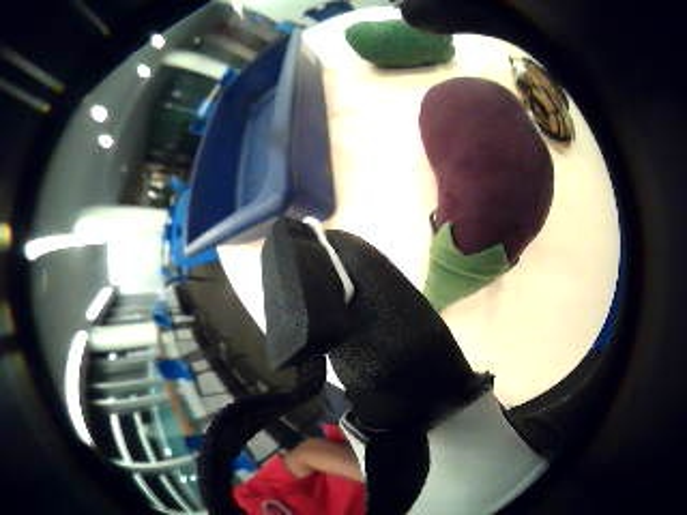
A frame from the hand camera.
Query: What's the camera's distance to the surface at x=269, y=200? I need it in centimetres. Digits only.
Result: 9.1
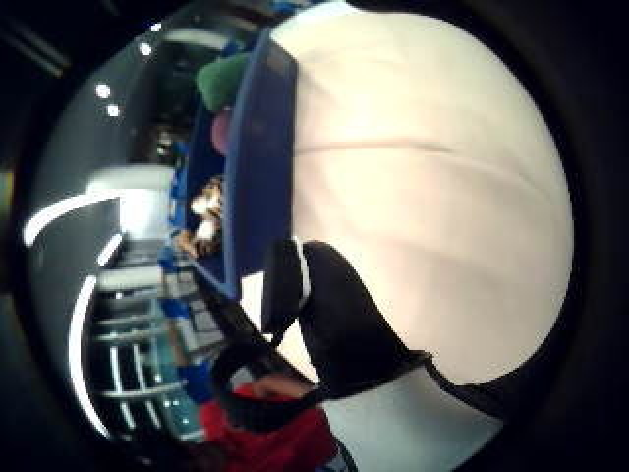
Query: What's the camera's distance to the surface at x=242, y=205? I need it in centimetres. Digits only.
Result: 13.9
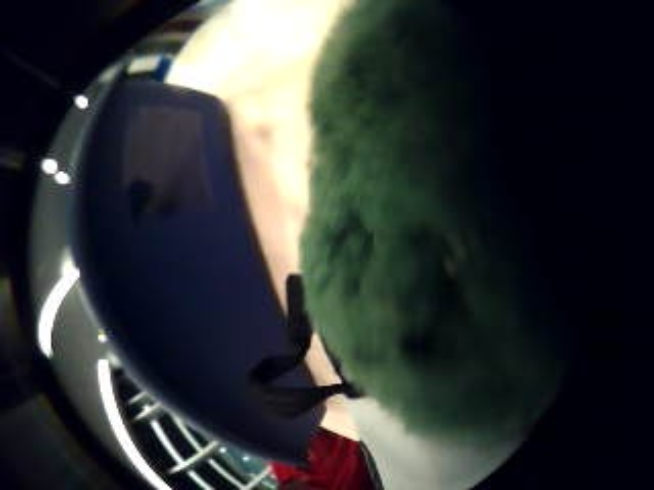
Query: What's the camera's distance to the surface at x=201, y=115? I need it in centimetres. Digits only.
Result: 6.8
